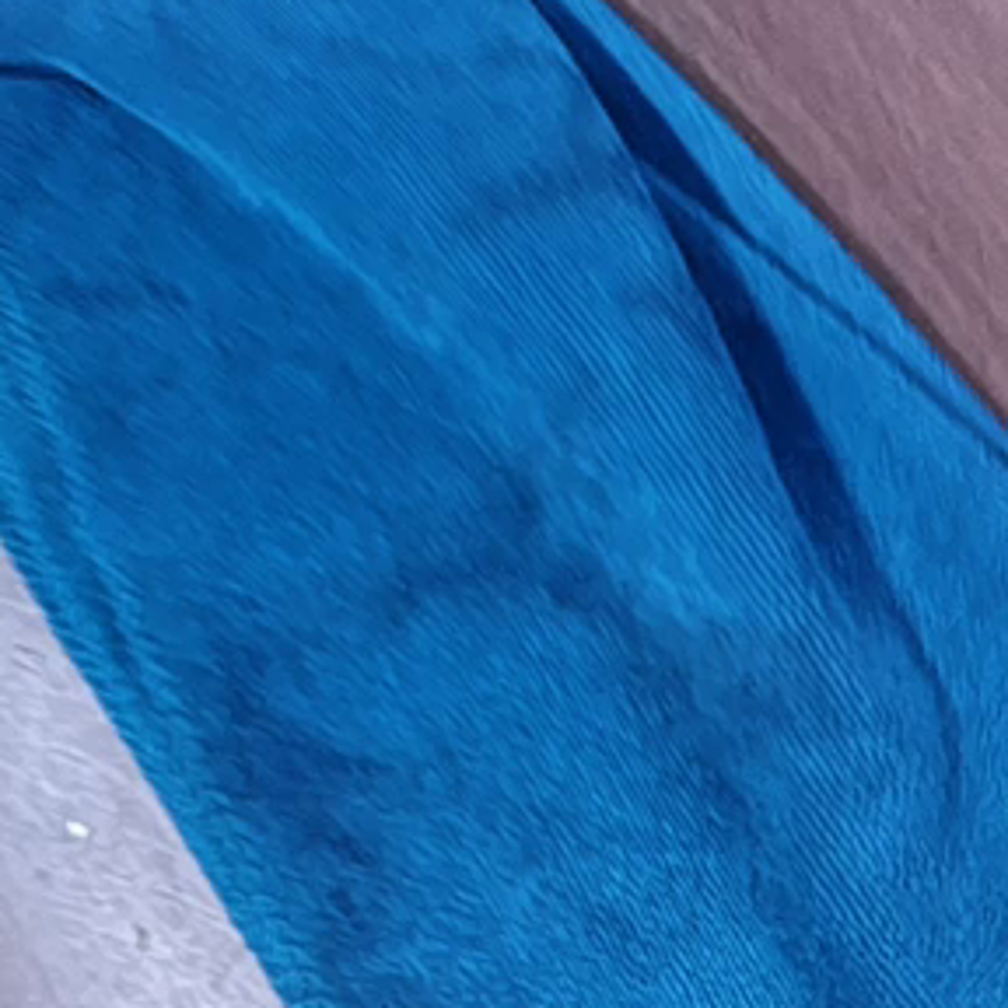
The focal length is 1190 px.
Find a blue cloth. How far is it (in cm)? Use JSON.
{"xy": [673, 754], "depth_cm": 16.4}
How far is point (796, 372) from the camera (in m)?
0.167
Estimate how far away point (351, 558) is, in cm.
18.3
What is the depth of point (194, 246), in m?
0.202
